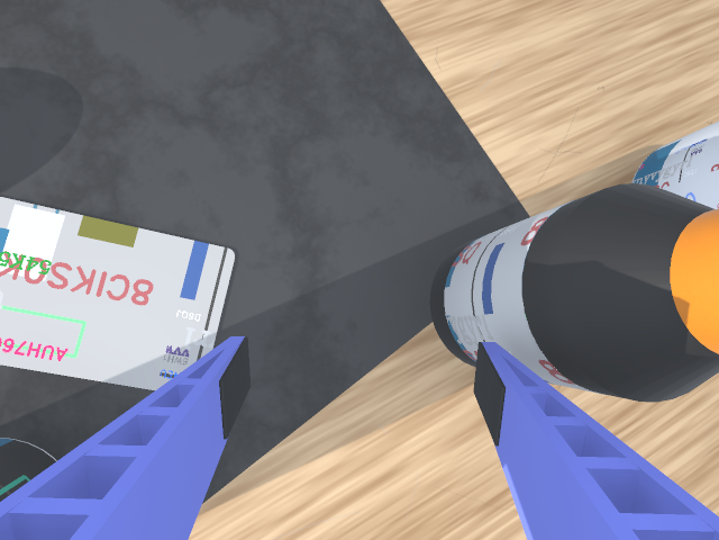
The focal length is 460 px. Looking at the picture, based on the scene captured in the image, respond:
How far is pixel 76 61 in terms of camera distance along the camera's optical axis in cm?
16.6

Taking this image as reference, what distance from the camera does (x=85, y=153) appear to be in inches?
6.44

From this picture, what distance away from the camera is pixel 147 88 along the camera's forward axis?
17.1 cm

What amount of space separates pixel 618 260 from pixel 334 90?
0.13 metres

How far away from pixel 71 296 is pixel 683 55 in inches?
11.38

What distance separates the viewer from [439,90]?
0.641 ft

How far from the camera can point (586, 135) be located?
208 millimetres

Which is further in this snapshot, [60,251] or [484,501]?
[484,501]

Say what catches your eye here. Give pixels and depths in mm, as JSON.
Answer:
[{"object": "bottle", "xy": [593, 294], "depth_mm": 100}, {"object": "card", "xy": [105, 297], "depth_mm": 159}]

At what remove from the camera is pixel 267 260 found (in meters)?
0.17

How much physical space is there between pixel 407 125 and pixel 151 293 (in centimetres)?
11.9

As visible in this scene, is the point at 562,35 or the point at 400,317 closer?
the point at 400,317

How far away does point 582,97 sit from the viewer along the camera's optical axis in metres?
0.21

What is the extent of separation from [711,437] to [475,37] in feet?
0.67

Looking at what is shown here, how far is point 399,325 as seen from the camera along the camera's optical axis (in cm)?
18.0

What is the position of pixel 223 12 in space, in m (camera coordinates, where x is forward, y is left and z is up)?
(0.180, 0.053, 0.100)

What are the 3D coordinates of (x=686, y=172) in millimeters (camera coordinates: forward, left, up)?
(176, -126, 37)

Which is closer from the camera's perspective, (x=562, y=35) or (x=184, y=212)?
(x=184, y=212)
